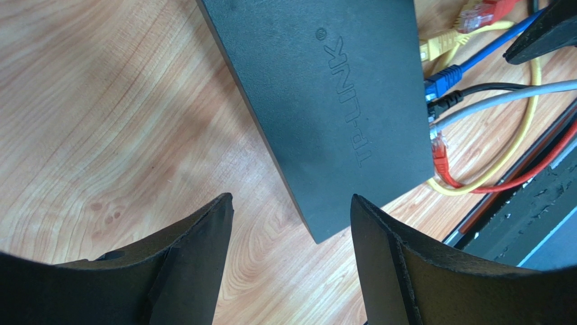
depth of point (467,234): 0.311m
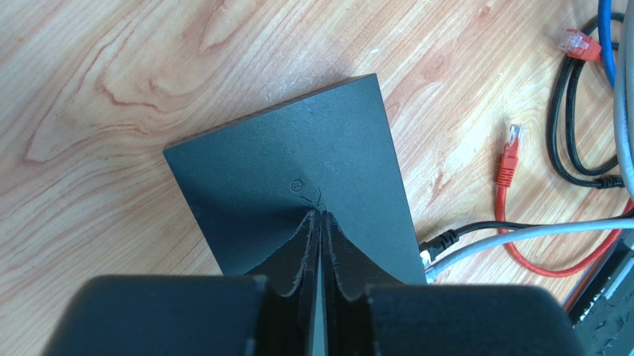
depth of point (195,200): 0.131m
